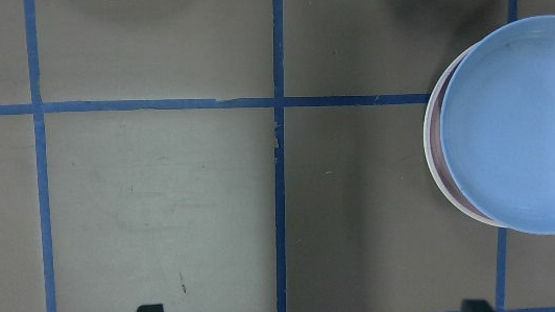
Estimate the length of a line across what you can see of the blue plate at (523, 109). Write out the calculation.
Actual size ≈ 20.5 cm
Edge pixels: (522, 20), (522, 231)
Size in pixels = 231 - 20 = 211 px
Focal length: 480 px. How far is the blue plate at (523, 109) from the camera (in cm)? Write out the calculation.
Distance = focal length · actual size / size in pixels = 480 · 20.5 / 211 = 46.6 cm
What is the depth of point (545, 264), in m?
0.532
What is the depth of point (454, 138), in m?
0.498
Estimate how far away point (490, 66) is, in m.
0.486
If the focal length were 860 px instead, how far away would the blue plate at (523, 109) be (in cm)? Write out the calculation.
Distance = focal length · actual size / size in pixels = 860 · 20.5 / 211 = 83.6 cm
